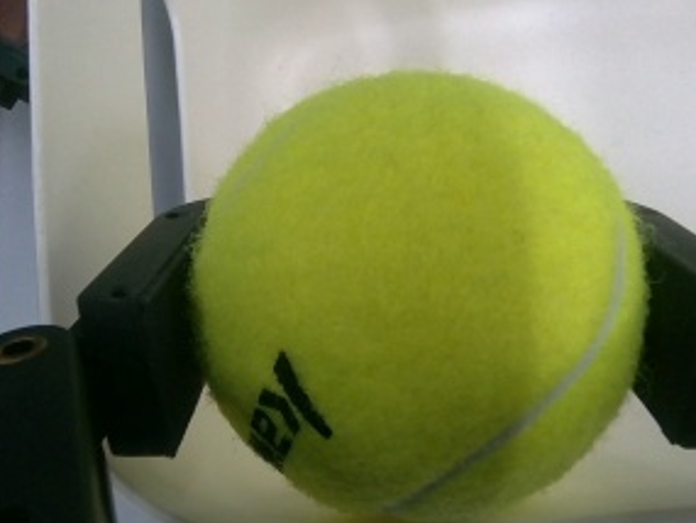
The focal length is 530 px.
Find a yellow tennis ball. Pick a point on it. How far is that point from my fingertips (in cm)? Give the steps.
Where the fingertips would meet: pixel (407, 275), depth ≈ 11.2 cm
Yellow tennis ball: pixel (421, 287), depth ≈ 6.5 cm
Forward = object depth − fingertip depth = 6.5 − 11.2 = -4.7 cm
Right of the fingertips ≈ -0.2 cm
Down from the fingertips ≈ -0.1 cm
Total distance = √(forward² + right² + down²) = √((-4.7)² + (-0.2)² + (-0.1)²) = 4.7 cm
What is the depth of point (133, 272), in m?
0.076
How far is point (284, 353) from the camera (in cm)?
6.9
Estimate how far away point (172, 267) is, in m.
0.079
